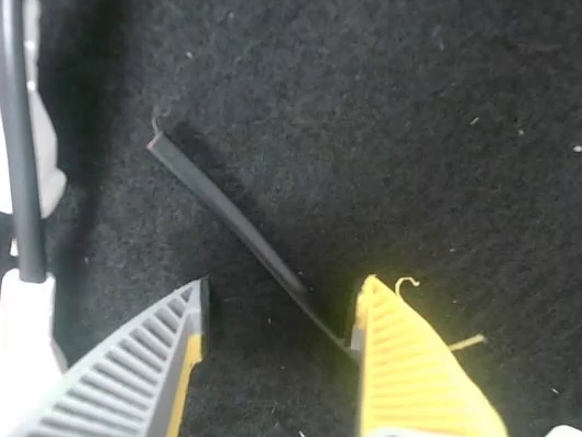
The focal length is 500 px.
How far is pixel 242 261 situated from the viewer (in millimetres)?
116

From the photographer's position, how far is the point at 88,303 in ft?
0.375

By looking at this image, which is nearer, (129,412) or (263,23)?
(129,412)

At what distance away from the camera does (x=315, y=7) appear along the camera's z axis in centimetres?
10.0

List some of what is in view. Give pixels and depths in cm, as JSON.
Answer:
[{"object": "thin black strip", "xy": [233, 227], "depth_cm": 11.1}]

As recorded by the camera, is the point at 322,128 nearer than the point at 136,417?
No

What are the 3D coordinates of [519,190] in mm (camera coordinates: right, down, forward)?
(52, -6, 118)

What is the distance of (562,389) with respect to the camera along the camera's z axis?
138 mm

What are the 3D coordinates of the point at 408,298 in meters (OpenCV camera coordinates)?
(0.029, 0.020, 0.124)

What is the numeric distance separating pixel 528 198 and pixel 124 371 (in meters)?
0.095

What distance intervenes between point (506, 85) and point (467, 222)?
0.102ft

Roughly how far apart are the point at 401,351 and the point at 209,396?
0.183ft

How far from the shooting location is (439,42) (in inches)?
4.13

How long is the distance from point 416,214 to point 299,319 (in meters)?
0.037

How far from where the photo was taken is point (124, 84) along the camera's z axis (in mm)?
100

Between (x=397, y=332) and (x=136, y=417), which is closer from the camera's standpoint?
(x=136, y=417)

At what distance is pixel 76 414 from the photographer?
7.7cm

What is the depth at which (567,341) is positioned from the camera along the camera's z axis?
13.4 centimetres
